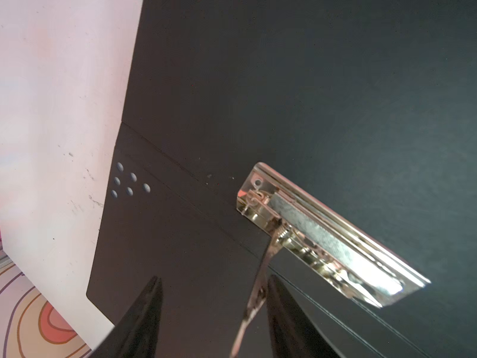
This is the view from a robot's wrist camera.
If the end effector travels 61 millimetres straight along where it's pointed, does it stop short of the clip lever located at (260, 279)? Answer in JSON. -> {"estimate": false}
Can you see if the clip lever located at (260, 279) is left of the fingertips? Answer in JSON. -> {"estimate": false}
